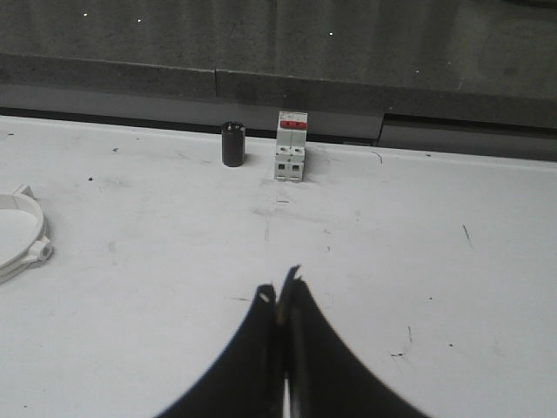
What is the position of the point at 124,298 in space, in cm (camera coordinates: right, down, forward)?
(-13.9, 9.1, 39.4)

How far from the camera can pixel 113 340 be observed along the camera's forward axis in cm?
36.3

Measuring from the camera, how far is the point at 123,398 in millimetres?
327

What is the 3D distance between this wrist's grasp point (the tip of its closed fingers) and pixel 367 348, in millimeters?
281

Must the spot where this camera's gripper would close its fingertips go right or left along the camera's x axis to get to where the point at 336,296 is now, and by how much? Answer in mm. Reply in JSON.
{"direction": "right", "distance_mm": 55}

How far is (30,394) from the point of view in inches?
12.78

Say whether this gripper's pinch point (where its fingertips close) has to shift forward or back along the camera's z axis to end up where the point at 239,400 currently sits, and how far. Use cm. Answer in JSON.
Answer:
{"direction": "back", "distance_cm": 5.1}

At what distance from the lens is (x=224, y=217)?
0.483m

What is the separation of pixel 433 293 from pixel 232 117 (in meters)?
0.347

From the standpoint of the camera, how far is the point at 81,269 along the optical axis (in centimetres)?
41.7

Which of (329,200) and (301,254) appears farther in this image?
(329,200)

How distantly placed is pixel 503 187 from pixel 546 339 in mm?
223

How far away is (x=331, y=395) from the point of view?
0.216ft

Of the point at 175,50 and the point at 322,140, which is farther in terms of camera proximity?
the point at 322,140

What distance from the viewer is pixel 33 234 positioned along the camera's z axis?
0.422 m

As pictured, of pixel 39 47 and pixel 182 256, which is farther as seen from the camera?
pixel 39 47

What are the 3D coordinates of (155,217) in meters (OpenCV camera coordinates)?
(-0.134, 0.020, 0.477)

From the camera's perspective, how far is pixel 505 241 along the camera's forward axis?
47.9cm

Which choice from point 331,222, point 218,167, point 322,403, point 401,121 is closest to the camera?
point 322,403

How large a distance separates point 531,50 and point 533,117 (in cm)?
17.9

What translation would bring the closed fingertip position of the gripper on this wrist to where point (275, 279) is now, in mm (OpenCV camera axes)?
(-3, 47, 303)

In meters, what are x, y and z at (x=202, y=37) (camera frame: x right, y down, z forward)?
(-0.106, -0.232, 0.620)

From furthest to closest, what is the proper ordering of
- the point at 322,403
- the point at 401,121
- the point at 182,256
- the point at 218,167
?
1. the point at 401,121
2. the point at 218,167
3. the point at 182,256
4. the point at 322,403

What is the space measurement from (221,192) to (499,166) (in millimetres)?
379

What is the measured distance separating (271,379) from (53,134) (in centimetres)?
60.2

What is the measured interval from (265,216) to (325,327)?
40.0 cm

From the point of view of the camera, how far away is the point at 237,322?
1.252 feet
